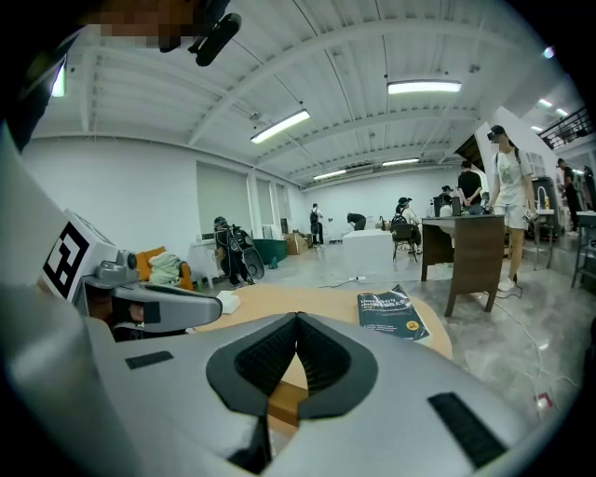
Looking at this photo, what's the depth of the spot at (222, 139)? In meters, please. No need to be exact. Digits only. 2.3
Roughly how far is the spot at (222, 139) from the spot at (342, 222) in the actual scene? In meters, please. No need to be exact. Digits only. 4.5
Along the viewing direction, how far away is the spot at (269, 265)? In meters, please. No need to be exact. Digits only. 3.2
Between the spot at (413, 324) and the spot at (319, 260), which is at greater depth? spot at (319, 260)
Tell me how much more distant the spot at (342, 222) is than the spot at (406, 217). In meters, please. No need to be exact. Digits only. 3.1
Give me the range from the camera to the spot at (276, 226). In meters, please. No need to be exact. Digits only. 4.6
